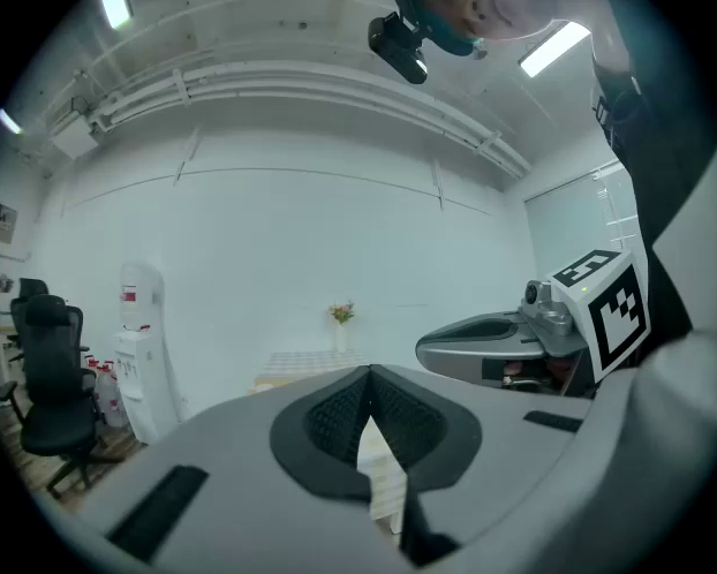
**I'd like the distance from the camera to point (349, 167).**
1.33 m

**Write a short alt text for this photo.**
A fisheye view over a grey gripper shows a white-walled room with a vase of flowers, a water dispenser and black office chairs.

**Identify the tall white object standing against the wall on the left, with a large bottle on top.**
It is a water dispenser.

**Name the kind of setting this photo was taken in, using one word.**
Office

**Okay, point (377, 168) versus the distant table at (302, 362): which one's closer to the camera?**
The distant table at (302, 362)

